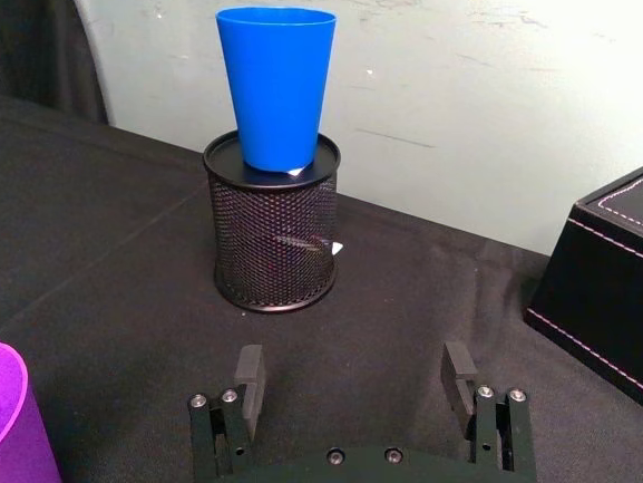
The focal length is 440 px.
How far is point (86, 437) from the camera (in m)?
0.214
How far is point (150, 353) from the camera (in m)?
0.259
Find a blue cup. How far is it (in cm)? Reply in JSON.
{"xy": [275, 47], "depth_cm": 20.8}
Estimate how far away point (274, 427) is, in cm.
22.4
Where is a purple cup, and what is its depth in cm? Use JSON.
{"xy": [8, 450], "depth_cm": 13.3}
